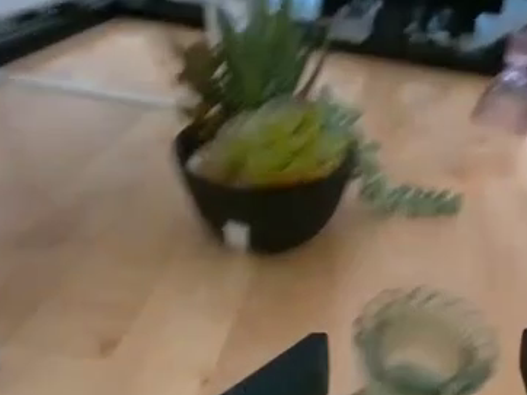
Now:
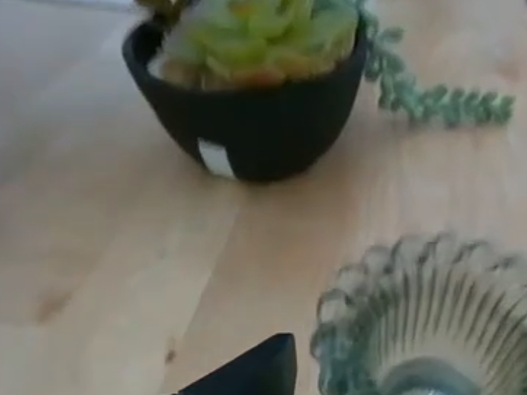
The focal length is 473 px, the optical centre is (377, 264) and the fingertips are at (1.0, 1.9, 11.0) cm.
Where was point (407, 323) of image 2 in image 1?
[399, 340]
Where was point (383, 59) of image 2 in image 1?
[365, 163]
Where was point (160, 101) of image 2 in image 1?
[198, 191]
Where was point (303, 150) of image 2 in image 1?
[304, 230]
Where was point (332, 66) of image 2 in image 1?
[330, 171]
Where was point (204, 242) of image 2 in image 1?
[225, 298]
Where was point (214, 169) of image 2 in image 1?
[232, 243]
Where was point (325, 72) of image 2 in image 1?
[325, 175]
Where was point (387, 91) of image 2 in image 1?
[366, 187]
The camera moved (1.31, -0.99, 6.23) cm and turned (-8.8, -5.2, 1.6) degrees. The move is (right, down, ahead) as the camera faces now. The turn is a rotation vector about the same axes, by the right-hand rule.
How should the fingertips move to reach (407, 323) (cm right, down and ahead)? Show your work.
Same point in image 1: (399, 340)
Lens distortion: small
Corrected for the turn = (399, 340) rotated by (8.8, 5.2, -1.6) degrees = (443, 266)
Shift in y = 266 - 323 = -57 px
Pixels from centre = 266 - 264 = 2 px
Depth = (focal length * move down - pixels from centre * move ahead) / shift = (473 * (-0.99) - 2 * 6.23) / (-57) = (-468.27 - 12.46) / (-57) = -480.73 / (-57) = 8.4 cm
Right of the camera = (x - centre x) * depth / focal length = (407 - 377) * 8.4 / 473 = 0.5 cm
Down from the camera = (y - centre y) * depth / focal length = (323 - 264) * 8.4 / 473 = 1.0 cm
From the fingertips = (right, down, depth) - fingertips = (0.5, 1.0, 8.4) - (1.0, 1.9, 11.0) = (-0.5, -0.9, -2.6) cm
Would closing now pinch that exact spot? maybe
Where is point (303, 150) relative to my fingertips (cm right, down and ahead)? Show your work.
Same point in image 1: (304, 230)
Lens distortion: small
Corrected for the turn = (304, 230) rotated by (8.8, 5.2, -1.6) degrees = (344, 158)
Shift in x = 344 - 303 = 41 px
Pixels from centre = 344 - 377 = -33 px
Depth = (focal length * move right - pixels from centre * move ahead) / shift = (473 * 1.31 - (-33) * 6.23) / 41 = (619.63 - (-205.59)) / 41 = 825.22 / 41 = 20.1 cm
Right of the camera = (x - centre x) * depth / focal length = (303 - 377) * 20.1 / 473 = -3.1 cm
Down from the camera = (y - centre y) * depth / focal length = (150 - 264) * 20.1 / 473 = -4.8 cm
From the fingertips = (right, down, depth) - fingertips = (-3.1, -4.8, 20.1) - (1.0, 1.9, 11.0) = (-4.1, -6.7, 9.1) cm
Would closing now pinch that exact spot? no
